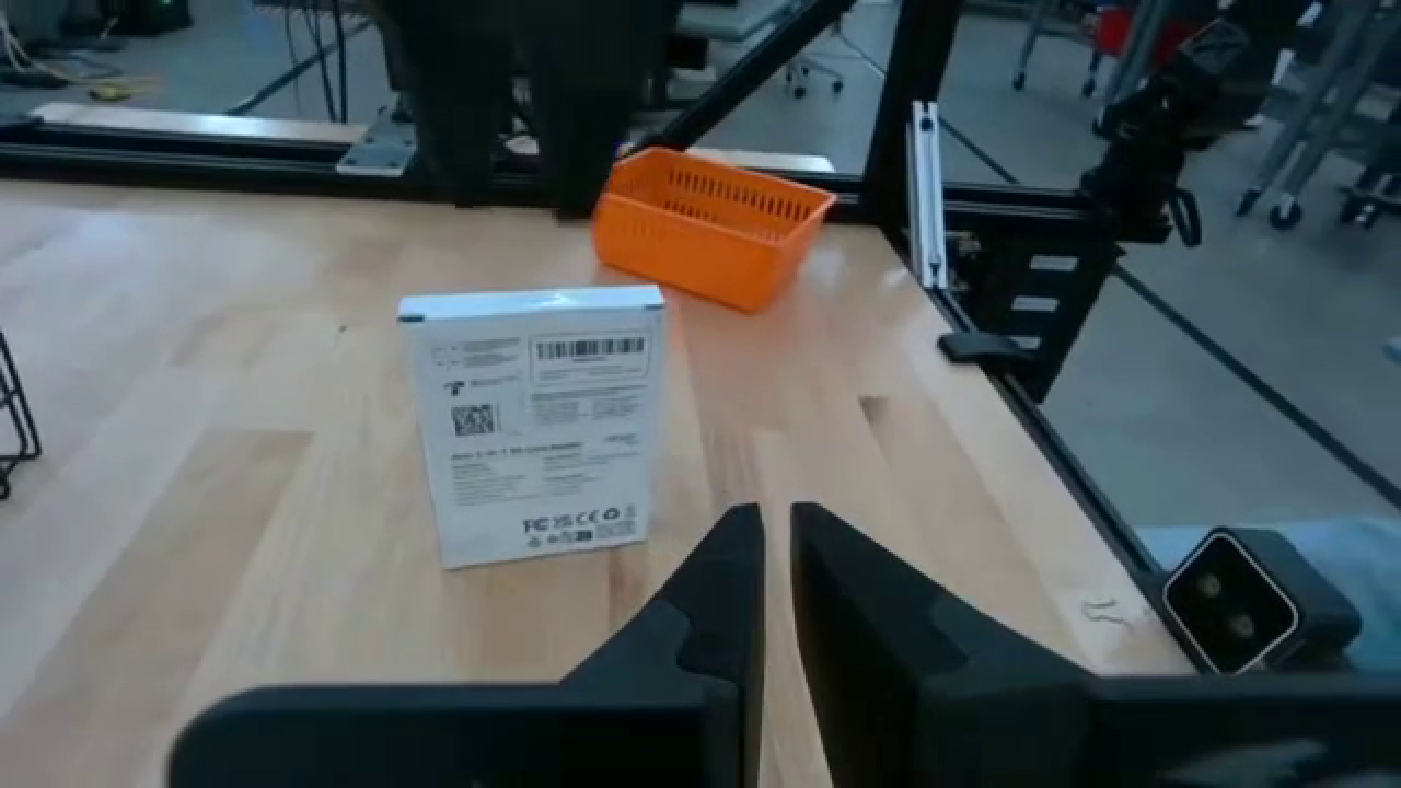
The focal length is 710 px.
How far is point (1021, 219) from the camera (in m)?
0.624
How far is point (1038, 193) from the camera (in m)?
0.669
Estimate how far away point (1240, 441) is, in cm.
186.9
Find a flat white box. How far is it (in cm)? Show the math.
Position in the image: (537, 421)
Edge pixels: (422, 432), (660, 421)
Apparent size = sqrt((660 - 422)^2 + (432 - 421)^2) = 238 px
Actual size ≈ 8.4 cm
Distance from the camera = focal length * actual size / apparent size = 710 * 8.4 / 238 = 25.1 cm
